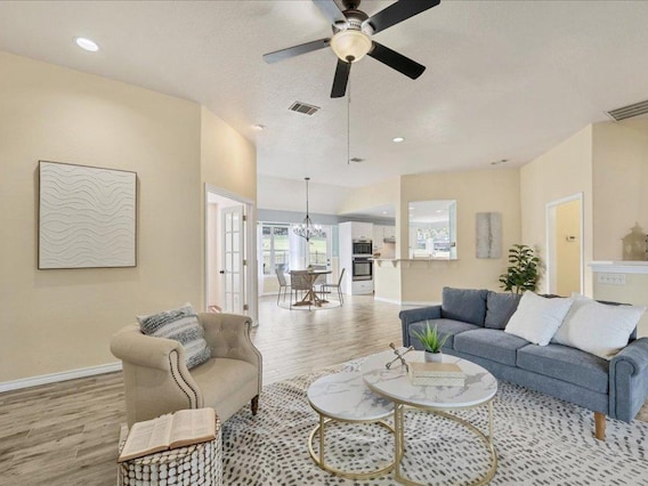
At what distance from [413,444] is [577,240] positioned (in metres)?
5.92

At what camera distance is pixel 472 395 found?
176 cm

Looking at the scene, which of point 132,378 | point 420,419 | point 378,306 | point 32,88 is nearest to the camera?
point 132,378

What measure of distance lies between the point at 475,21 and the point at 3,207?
427 cm

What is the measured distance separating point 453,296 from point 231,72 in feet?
11.1

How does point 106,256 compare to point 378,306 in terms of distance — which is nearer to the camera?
point 106,256

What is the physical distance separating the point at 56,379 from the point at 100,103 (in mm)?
2762

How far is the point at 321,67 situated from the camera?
2985mm

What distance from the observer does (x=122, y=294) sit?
3.43 m

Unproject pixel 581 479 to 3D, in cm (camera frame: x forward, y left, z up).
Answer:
(172, -142, -131)

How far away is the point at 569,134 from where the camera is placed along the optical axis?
461cm

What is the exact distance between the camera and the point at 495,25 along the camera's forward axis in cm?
238

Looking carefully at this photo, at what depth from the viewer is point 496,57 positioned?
2.78 meters

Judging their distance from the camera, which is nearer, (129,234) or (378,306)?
(129,234)

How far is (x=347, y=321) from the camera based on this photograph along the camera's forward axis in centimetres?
579

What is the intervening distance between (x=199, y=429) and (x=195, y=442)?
0.08 meters

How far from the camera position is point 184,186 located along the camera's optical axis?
3.76m

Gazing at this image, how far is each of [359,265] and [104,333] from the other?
23.2 feet

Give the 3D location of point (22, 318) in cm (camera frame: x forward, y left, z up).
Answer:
(301, 276, -70)

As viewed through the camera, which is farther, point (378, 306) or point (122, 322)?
point (378, 306)

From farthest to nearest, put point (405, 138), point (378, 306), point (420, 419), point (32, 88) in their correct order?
1. point (378, 306)
2. point (405, 138)
3. point (32, 88)
4. point (420, 419)

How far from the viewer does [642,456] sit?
1.88 meters

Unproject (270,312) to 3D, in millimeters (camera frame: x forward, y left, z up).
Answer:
(6787, 1110, -1462)
